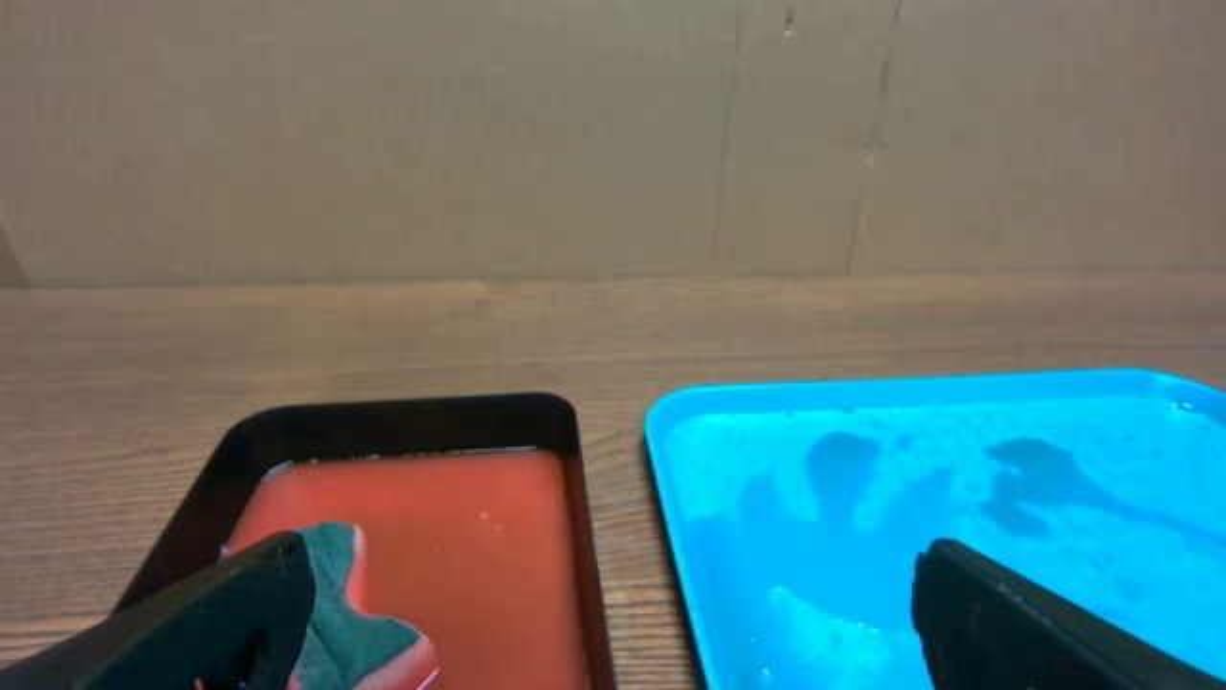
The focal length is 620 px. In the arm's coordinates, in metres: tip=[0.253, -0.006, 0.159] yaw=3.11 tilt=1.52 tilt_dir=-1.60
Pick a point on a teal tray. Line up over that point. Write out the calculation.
Teal tray: at (920, 391)
Going straight down, the gripper lands: below the picture
Error right in the picture ≈ 0.218 m
Error up in the picture ≈ 0.298 m
Picture right, in the arm's axes = (cos(yaw), sin(yaw)) = (cos(3.11), sin(3.11)) = (-1.000, 0.032)
Picture up, in the arm's axes = (-sin(yaw), cos(yaw)) = (-0.032, -1.000)
Move = error right * picture right + error up * picture up = 0.218 * (-1.000, 0.032) + 0.298 * (-0.032, -1.000) = (-0.228, -0.291) m
Goal = tip + move = (0.253, -0.006) + (-0.228, -0.291) = (0.025, -0.297) m
Length of the move = sqrt((-0.228)^2 + (-0.291)^2) = 0.370 m
Lined up before moving (within 0.02 m)? 0.370 >= 0.02, so no
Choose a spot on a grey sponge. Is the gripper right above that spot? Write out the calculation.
Grey sponge: at (338, 629)
Going straight down, the gripper lands: below the picture
Error right in the picture ≈ -0.102 m
Error up in the picture ≈ 0.088 m
Picture right, in the arm's axes = (cos(yaw), sin(yaw)) = (cos(3.11), sin(3.11)) = (-1.000, 0.032)
Picture up, in the arm's axes = (-sin(yaw), cos(yaw)) = (-0.032, -1.000)
Move = error right * picture right + error up * picture up = -0.102 * (-1.000, 0.032) + 0.088 * (-0.032, -1.000) = (0.099, -0.091) m
Goal = tip + move = (0.253, -0.006) + (0.099, -0.091) = (0.352, -0.097) m
Length of the move = sqrt(0.099^2 + (-0.091)^2) = 0.134 m
Lined up (within 0.02 m)? 0.134 >= 0.02, so no
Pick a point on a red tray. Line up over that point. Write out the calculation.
Red tray: at (405, 411)
Going straight down, the gripper lands: below the picture
Error right in the picture ≈ -0.115 m
Error up in the picture ≈ 0.221 m
Picture right, in the arm's axes = (cos(yaw), sin(yaw)) = (cos(3.11), sin(3.11)) = (-1.000, 0.032)
Picture up, in the arm's axes = (-sin(yaw), cos(yaw)) = (-0.032, -1.000)
Move = error right * picture right + error up * picture up = -0.115 * (-1.000, 0.032) + 0.221 * (-0.032, -1.000) = (0.108, -0.225) m
Goal = tip + move = (0.253, -0.006) + (0.108, -0.225) = (0.361, -0.231) m
Length of the move = sqrt(0.108^2 + (-0.225)^2) = 0.250 m
Lined up before moving (within 0.02 m)? 0.250 >= 0.02, so no
